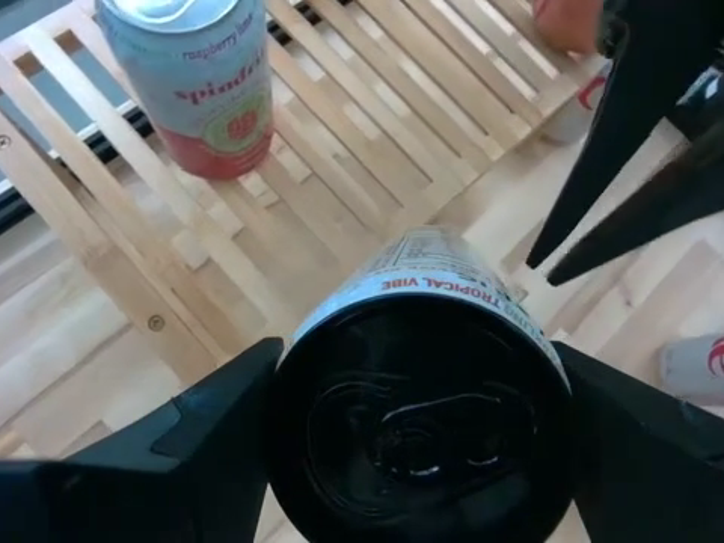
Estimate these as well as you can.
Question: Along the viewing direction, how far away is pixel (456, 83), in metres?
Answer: about 0.33 metres

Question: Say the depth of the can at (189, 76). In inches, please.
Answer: about 8 inches

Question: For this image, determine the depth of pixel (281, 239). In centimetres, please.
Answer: about 29 centimetres

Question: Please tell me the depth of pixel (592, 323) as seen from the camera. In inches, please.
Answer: about 19 inches

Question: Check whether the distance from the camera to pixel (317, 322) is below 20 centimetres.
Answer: yes

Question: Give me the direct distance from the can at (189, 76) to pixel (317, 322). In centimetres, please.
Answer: about 15 centimetres

